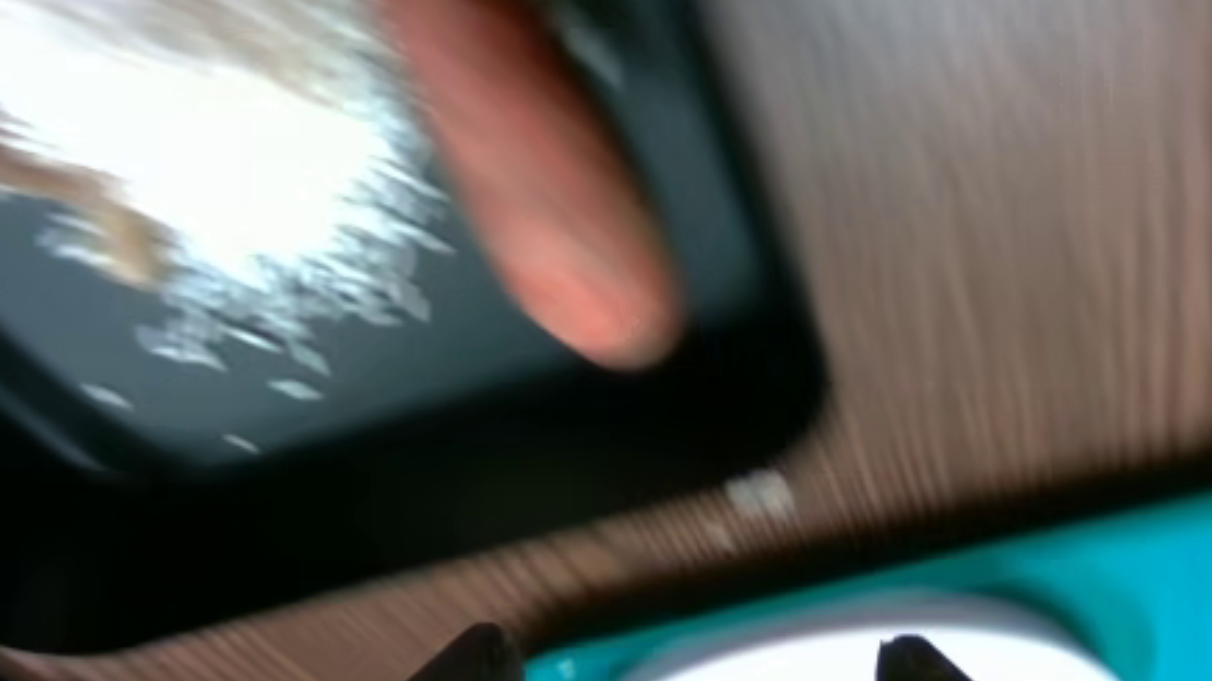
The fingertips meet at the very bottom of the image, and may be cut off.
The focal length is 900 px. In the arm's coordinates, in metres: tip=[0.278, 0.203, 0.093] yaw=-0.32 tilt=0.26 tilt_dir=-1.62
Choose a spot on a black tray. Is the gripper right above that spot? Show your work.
Black tray: at (53, 516)
Going straight down, the gripper lands at: (663, 261)
Error right in the image ≈ -0.139 m
Error up in the image ≈ -0.071 m
Image right, in the arm's axes = (cos(yaw), sin(yaw)) = (cos(-0.32), sin(-0.32)) = (0.949, -0.315)
Image up, in the arm's axes = (-sin(yaw), cos(yaw)) = (0.315, 0.949)
Move = error right × image right + error up × image up = -0.139 × (0.949, -0.315) + (-0.071) × (0.315, 0.949) = (-0.154, -0.024) m
Goal = tip + move = (0.278, 0.203) + (-0.154, -0.024) = (0.124, 0.179) m
Distance to move = √((-0.154)² + (-0.024)²) = 0.156 m
Lined up (within 0.02 m)? 0.156 ≥ 0.02, so no
